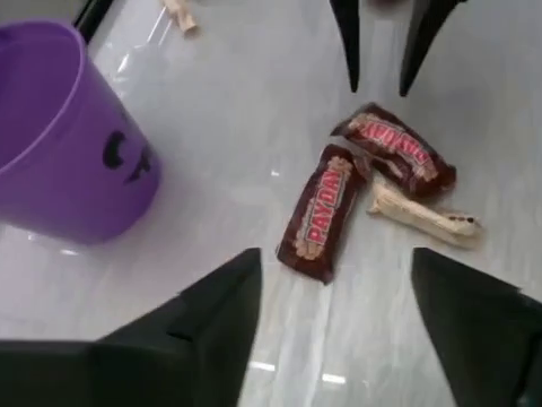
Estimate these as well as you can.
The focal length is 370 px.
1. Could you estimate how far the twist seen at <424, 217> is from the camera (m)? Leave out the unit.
0.225
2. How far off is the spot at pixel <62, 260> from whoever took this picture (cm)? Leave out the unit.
31.7
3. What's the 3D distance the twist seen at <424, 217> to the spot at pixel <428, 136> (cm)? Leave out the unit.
7.9
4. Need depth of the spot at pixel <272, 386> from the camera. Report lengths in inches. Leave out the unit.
8.9
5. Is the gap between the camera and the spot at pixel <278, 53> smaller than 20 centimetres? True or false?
false
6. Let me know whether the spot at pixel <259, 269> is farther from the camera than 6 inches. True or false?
false
